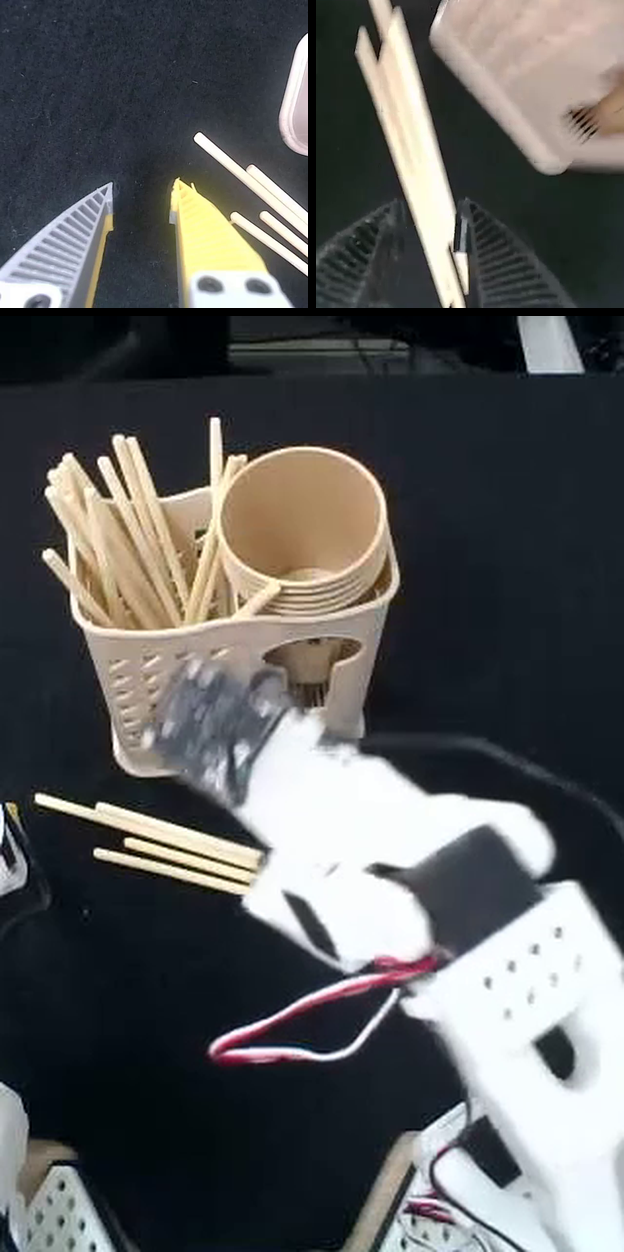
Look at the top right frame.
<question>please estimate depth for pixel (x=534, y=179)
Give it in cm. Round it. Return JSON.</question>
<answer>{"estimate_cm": 26}</answer>
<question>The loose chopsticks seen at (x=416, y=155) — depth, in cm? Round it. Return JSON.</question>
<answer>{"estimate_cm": 24}</answer>
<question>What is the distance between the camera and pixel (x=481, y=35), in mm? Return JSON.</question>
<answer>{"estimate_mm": 213}</answer>
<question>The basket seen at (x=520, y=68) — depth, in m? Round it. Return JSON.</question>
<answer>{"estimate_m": 0.21}</answer>
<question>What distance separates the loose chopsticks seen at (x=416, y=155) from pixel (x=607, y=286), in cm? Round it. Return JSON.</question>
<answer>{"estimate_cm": 17}</answer>
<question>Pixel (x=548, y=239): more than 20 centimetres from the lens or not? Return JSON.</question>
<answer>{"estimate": true}</answer>
